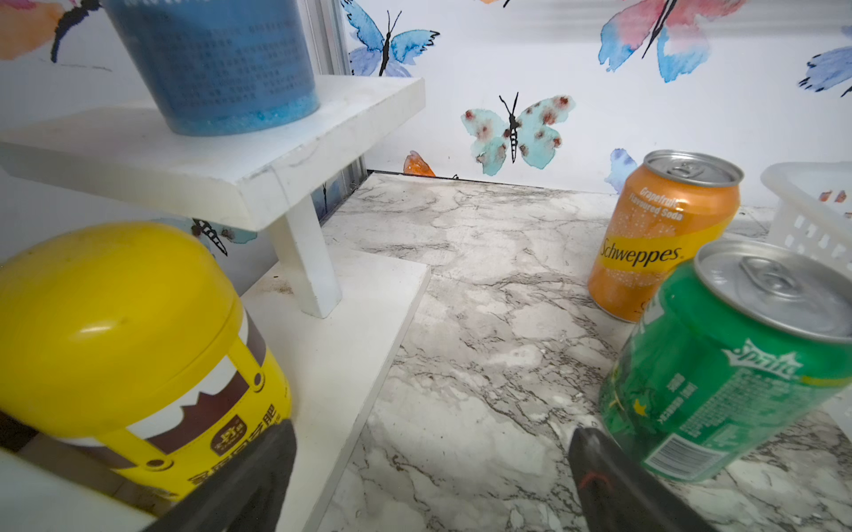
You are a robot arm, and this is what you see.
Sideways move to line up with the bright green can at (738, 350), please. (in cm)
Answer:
Just about 11.2 cm to the right.
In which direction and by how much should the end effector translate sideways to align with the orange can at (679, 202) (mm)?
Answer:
My estimate is 153 mm to the right.
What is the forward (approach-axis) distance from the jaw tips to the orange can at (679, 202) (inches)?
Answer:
4.7 in or so.
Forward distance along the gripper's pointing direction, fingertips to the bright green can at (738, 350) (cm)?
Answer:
Approximately 2.2 cm.
